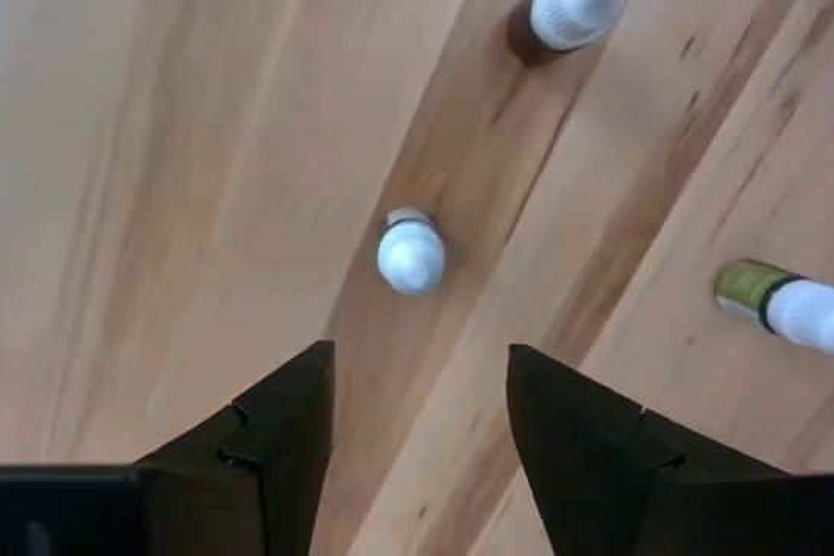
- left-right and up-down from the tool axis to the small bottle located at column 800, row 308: right 10.5 centimeters and up 0.2 centimeters
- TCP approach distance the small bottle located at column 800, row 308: 3.0 centimeters
